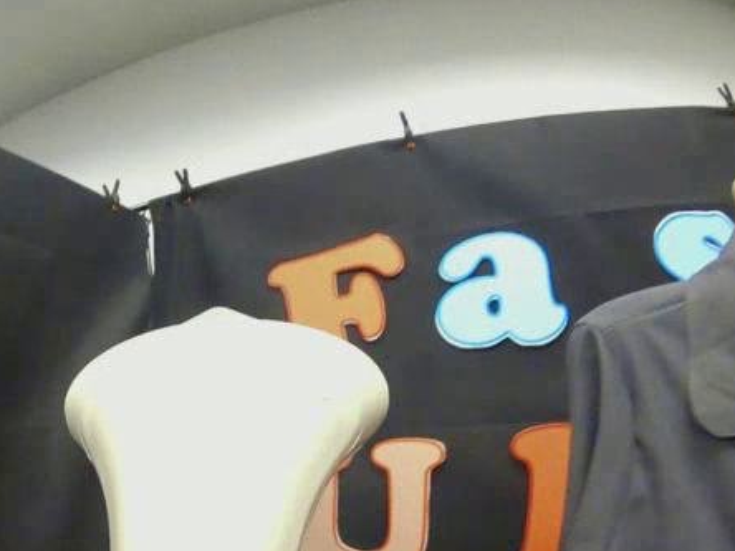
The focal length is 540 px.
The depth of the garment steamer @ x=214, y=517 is 0.10 m.
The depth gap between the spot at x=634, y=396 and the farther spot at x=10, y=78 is 1.79 m.
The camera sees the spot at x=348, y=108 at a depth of 1.79 m.
